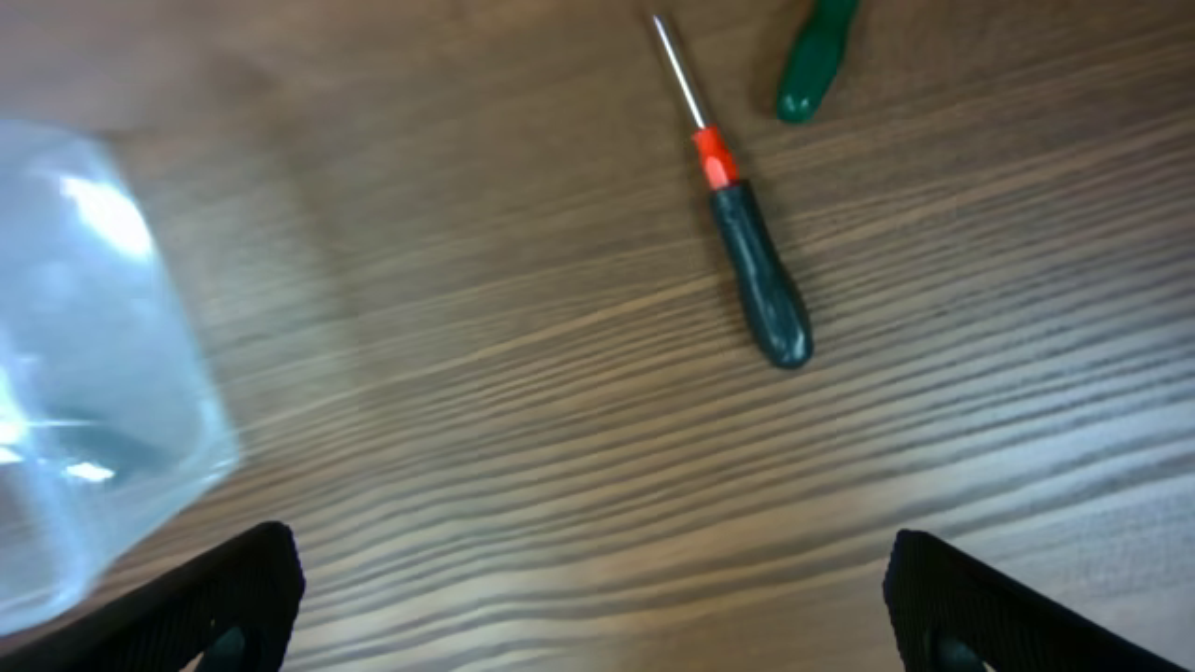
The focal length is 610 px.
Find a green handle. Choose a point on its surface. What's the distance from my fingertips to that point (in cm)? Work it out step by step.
Where the fingertips would meet: pixel (590, 556), depth ≈ 9.5 cm
Green handle: pixel (818, 47), depth ≈ 21.4 cm
Ahead = object depth - fingertip depth = 21.4 - 9.5 = 11.9 cm
Right of the fingertips ≈ 8.1 cm
Down from the fingertips ≈ -13.7 cm
Straight-line distance = √(ahead² + right² + down²) = √(11.9² + 8.1² + (-13.7)²) = 19.9 cm
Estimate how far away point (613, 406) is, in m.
0.26
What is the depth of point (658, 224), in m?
0.25
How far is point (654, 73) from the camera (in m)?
0.24
